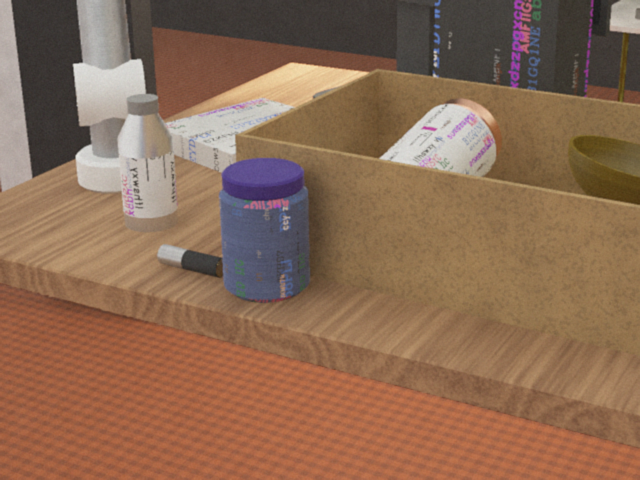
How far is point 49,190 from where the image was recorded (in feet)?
4.116

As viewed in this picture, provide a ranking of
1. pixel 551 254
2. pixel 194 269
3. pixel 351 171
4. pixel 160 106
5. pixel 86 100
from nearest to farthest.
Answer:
pixel 551 254
pixel 351 171
pixel 194 269
pixel 86 100
pixel 160 106

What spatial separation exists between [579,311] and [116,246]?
447mm

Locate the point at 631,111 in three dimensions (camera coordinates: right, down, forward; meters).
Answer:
(0.294, -0.121, 1.097)

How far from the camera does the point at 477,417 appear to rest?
216.6 centimetres

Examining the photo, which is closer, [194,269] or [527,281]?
[527,281]

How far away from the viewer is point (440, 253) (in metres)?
0.959

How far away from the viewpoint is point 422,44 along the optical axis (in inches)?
58.73

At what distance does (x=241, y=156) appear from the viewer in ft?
3.396

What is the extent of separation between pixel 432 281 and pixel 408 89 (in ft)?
1.016

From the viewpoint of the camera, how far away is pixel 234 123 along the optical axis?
4.509 ft

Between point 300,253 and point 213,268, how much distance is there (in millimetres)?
92

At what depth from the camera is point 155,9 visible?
5.223m

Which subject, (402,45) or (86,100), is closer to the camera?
(86,100)

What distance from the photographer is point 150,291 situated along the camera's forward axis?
1.016 metres

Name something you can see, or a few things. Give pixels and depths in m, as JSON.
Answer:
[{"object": "jar", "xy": [264, 229], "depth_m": 0.959}, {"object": "battery", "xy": [191, 260], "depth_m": 1.042}]

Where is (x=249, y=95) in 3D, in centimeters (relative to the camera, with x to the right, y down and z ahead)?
(-9.6, -19.7, 158.5)

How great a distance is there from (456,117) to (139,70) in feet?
1.161
